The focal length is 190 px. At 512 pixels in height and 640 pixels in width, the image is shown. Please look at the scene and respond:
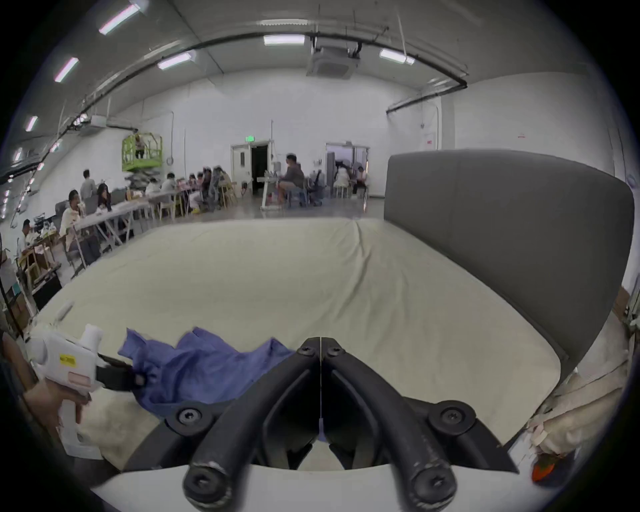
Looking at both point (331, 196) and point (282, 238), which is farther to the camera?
point (331, 196)

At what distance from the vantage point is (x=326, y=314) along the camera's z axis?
43.5 centimetres

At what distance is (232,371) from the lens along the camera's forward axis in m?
0.258

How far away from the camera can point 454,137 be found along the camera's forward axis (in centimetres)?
518.7

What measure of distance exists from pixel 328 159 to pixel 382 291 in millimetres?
6865

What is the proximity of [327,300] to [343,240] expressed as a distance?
0.493 metres

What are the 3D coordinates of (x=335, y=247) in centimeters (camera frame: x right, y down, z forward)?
(7.1, -4.0, 83.8)

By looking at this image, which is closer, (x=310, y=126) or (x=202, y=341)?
(x=202, y=341)

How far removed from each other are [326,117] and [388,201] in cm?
636.0

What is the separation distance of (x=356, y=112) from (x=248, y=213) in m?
5.554

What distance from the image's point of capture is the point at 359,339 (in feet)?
1.193

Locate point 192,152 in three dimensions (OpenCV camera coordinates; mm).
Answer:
(-4748, -3853, 5332)

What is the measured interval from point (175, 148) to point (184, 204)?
11.345 feet

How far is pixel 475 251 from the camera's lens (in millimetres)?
570

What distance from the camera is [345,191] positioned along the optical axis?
6517 millimetres

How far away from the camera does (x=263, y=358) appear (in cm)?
28.7

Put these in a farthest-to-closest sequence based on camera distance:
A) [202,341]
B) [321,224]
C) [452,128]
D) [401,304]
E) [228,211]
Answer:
[452,128] → [228,211] → [321,224] → [401,304] → [202,341]

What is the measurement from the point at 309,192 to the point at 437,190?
13.963 ft

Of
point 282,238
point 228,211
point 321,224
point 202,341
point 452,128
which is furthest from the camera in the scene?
point 452,128

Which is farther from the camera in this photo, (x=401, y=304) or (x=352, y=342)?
(x=401, y=304)

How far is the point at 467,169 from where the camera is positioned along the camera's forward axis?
0.553 metres

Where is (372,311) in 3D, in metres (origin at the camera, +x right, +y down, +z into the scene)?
(0.129, 0.137, 0.445)

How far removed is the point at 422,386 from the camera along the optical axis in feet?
0.822
